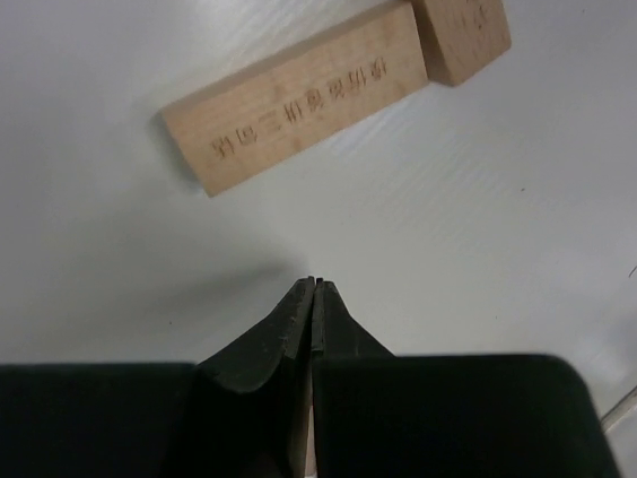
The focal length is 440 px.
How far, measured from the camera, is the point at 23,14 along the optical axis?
0.104m

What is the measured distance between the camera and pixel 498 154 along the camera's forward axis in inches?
6.87

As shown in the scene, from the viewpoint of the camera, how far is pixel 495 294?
0.215 meters

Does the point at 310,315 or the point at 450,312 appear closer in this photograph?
the point at 310,315

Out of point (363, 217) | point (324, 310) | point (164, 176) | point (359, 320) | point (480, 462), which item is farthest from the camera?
point (359, 320)

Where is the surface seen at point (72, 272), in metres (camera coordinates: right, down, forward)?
(-0.074, 0.010, 0.136)

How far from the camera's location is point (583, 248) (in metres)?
0.224

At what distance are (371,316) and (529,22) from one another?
0.128 meters

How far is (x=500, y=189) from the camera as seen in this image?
184mm

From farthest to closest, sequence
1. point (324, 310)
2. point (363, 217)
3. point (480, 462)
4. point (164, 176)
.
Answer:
point (363, 217)
point (164, 176)
point (324, 310)
point (480, 462)

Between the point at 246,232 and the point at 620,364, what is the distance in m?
0.296

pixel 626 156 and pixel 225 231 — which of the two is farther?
pixel 626 156

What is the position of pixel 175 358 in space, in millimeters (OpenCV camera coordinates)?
(-52, 44, 164)

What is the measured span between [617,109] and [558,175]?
0.038 meters

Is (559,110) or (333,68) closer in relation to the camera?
(333,68)

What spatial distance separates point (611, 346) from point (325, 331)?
27.5cm

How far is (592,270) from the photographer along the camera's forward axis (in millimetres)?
237

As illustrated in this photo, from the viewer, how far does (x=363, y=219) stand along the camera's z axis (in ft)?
0.542

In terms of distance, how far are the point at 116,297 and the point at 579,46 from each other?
19.1 centimetres

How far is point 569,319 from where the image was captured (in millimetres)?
251

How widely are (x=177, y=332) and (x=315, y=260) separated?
56 mm

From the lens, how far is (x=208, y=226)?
0.474 feet

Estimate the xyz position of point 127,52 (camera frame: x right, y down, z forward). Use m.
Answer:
(-0.049, -0.048, 0.114)
